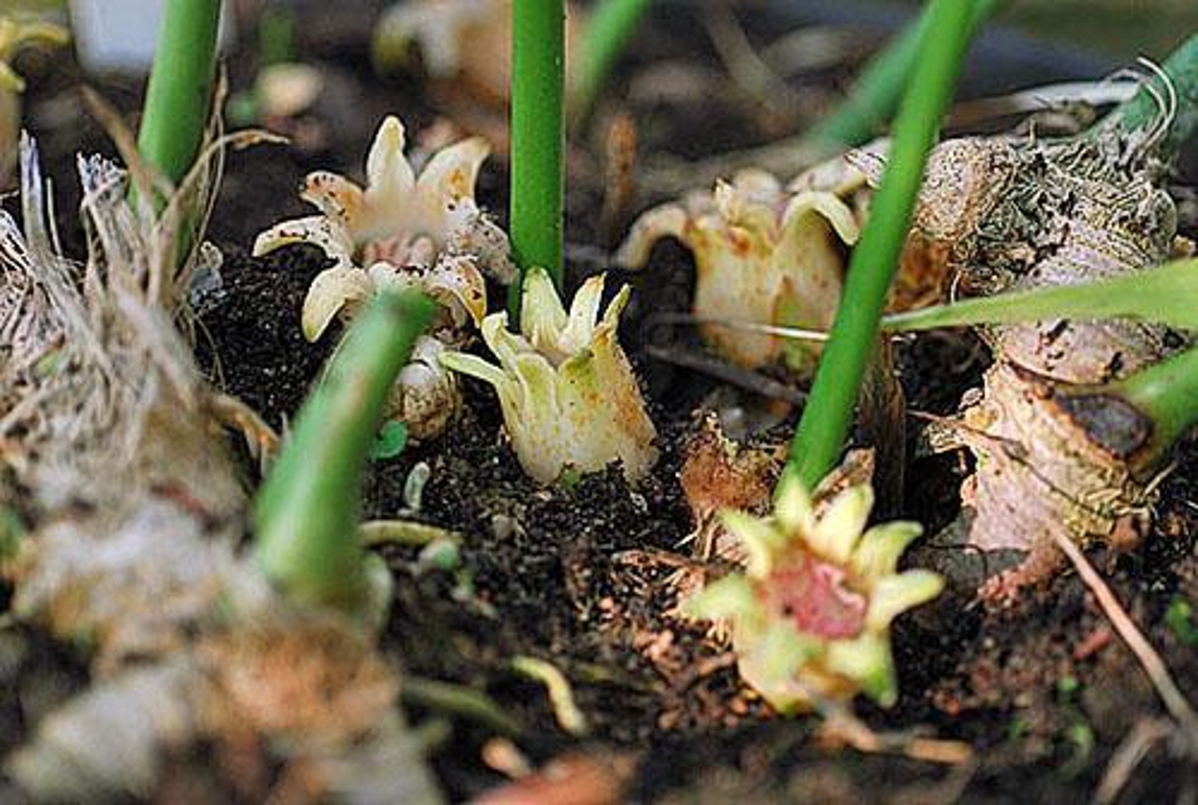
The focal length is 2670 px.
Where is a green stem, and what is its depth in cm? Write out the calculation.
Position in the image: (334, 461)
Opposite edges: (291, 595), (389, 293)
Span in the image = sqrt((389 - 291)^2 + (595 - 293)^2) = 318 px
Real span ≈ 2.8 cm
Distance from the camera = focal length * real span / span in the image = 2670 * 2.8 / 318 = 23.5 cm
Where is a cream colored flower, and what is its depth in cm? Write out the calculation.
Position in the image: (398, 233)
Opposite edges: (255, 250), (499, 228)
Span in the image = sqrt((499 - 255)^2 + (250 - 228)^2) = 245 px
Real span ≈ 3.0 cm
Distance from the camera = focal length * real span / span in the image = 2670 * 3.0 / 245 = 32.7 cm
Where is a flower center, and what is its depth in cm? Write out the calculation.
Position in the image: (815, 600)
Opposite edges: (770, 576), (863, 624)
Span in the image = sqrt((863 - 770)^2 + (624 - 576)^2) = 105 px
Real span ≈ 1.0 cm
Distance from the camera = focal length * real span / span in the image = 2670 * 1.0 / 105 = 25.4 cm
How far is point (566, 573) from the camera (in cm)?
29.1
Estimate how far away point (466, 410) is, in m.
0.317
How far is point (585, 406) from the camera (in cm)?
30.6
